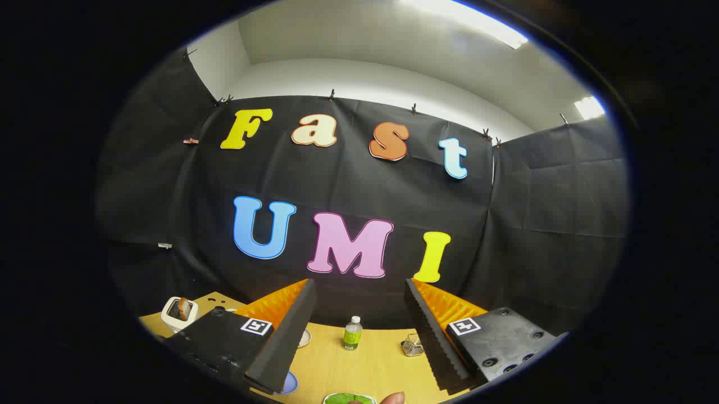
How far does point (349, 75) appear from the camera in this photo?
1.102 meters

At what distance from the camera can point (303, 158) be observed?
0.833 meters

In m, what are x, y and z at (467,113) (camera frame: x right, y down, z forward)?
(0.871, -0.928, 1.174)

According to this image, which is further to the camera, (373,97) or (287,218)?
(373,97)

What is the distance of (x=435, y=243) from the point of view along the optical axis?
847 millimetres

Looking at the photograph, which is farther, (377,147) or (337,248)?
(377,147)

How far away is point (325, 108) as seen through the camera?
0.890 metres

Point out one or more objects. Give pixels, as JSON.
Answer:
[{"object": "white tray", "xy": [328, 398]}, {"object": "browned bread slice", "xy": [183, 308]}, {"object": "wooden table", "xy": [376, 365]}]

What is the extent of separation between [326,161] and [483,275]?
3.608ft

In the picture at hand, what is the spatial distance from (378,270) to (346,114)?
37.27 inches

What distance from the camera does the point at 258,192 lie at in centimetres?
78.8

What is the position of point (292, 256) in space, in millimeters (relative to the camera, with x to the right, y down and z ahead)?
(-324, 247, 767)

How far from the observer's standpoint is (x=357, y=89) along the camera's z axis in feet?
3.512

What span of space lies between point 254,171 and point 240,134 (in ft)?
1.122

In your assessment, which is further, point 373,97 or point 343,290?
point 373,97

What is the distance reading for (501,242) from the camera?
0.794 m

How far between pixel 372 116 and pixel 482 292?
4.255ft

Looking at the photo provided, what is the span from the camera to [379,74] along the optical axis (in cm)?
114.5
